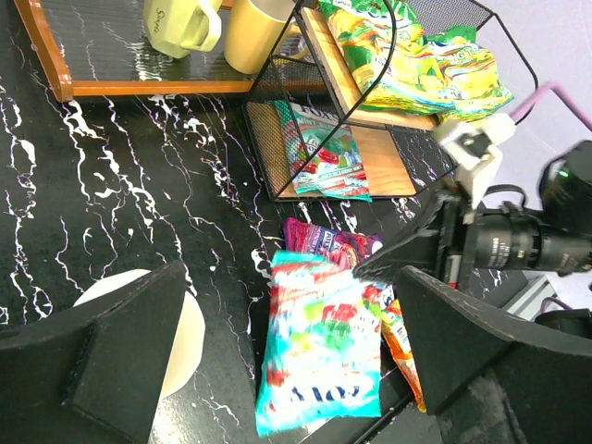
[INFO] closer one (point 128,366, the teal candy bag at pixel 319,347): point 128,366
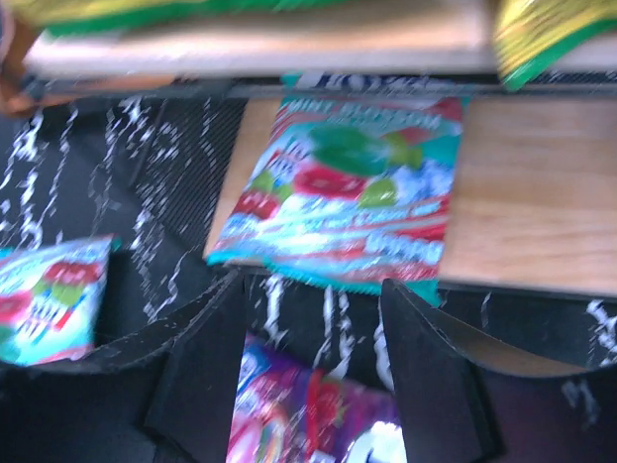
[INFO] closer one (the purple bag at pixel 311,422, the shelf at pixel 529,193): the purple bag
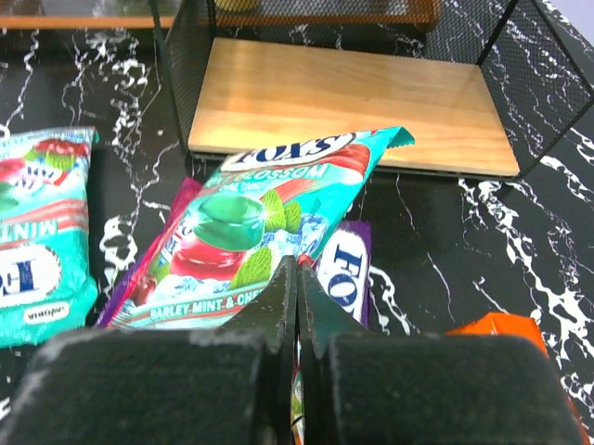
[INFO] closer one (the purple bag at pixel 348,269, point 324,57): the purple bag at pixel 348,269
